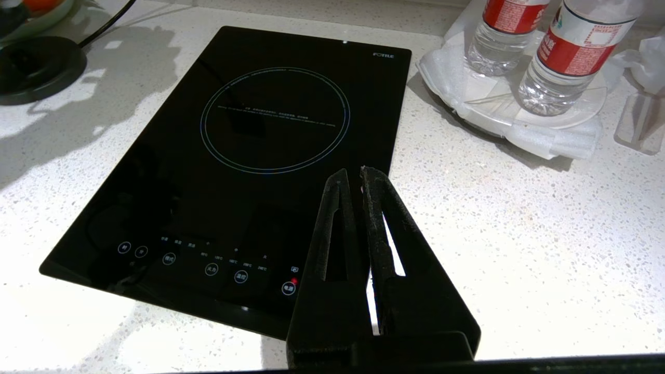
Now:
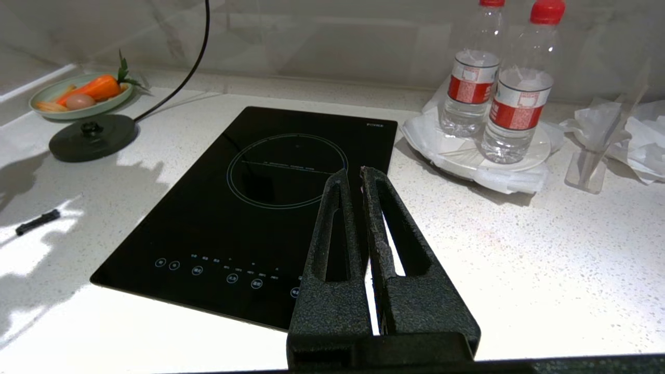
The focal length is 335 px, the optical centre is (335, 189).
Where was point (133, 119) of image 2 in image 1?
[78, 44]
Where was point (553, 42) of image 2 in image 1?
out of view
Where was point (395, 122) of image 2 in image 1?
[408, 52]
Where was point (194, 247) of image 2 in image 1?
[164, 227]
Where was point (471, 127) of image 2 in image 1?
[509, 63]
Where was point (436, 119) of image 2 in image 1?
[463, 52]
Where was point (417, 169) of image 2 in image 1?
[434, 117]
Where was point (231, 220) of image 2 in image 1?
[208, 189]
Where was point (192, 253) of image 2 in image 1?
[162, 235]
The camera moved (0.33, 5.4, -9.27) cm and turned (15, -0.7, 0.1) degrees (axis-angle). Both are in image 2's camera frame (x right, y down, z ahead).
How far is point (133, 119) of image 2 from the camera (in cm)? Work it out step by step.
In image 1: (78, 44)
Lens distortion: small
Corrected for the turn = (78, 44) rotated by (-15, 0.7, -0.1) degrees = (102, 141)
Disparity in x = 102 − 133 = -31 px
Pixels from centre = 102 − 335 = -233 px
Depth = (focal length × move right − pixels from centre × move ahead) / disparity = (335 × 0.33 − (-233) × (-9.27)) / (-31) = (110.55 − 2159.91) / (-31) = -2049.36 / (-31) = 66.1 cm
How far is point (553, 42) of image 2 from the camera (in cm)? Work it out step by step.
In image 1: out of view, so can't triangulate
Estimated depth ≈ 38.7 cm
